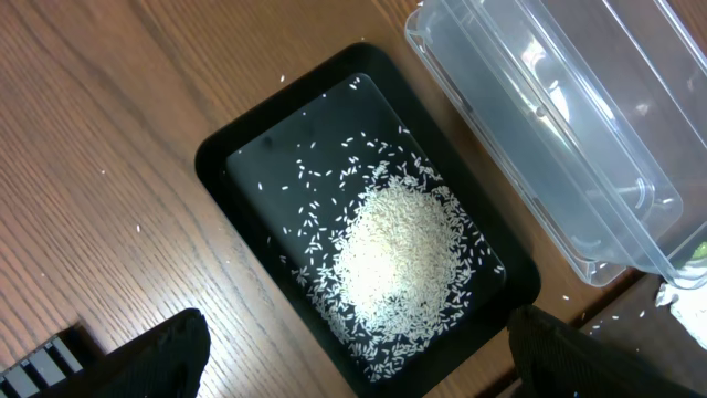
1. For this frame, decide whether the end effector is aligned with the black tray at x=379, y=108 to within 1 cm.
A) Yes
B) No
B
